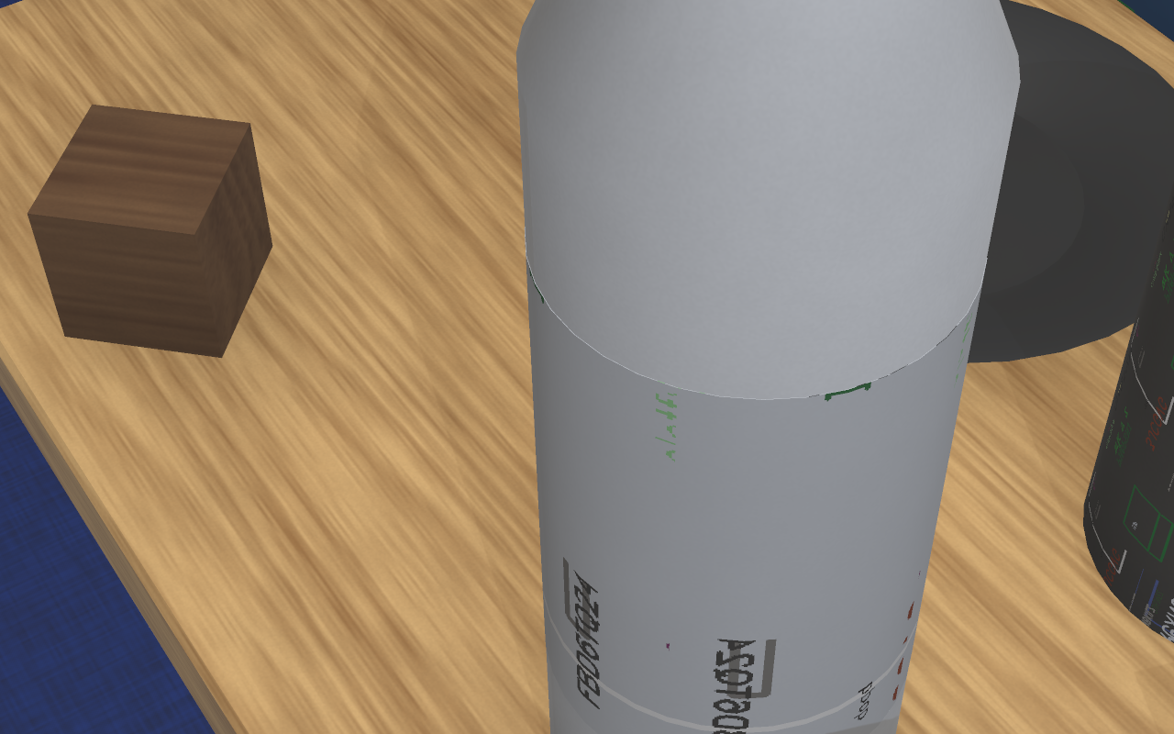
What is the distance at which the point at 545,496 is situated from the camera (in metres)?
0.344

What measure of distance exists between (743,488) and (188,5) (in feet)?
1.221

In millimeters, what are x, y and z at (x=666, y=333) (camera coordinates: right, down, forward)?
(12, -5, 282)

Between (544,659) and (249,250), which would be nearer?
(544,659)

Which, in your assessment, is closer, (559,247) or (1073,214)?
(559,247)

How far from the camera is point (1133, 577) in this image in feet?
1.406

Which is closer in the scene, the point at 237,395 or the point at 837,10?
the point at 837,10

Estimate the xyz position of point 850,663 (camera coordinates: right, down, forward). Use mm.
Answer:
(48, 54, 347)

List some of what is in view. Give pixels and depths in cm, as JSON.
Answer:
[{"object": "block", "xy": [153, 229], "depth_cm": 47.2}]

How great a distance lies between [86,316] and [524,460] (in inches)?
4.92

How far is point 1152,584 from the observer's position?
424 mm

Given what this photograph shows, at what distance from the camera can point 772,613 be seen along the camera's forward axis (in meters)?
0.327

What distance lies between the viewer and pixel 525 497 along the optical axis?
0.469 m

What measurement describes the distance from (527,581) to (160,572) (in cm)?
8.8

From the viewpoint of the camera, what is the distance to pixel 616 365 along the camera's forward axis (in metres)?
0.293

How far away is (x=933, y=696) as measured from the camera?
1.401 ft

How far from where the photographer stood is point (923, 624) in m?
0.441

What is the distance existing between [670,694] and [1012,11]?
307 millimetres
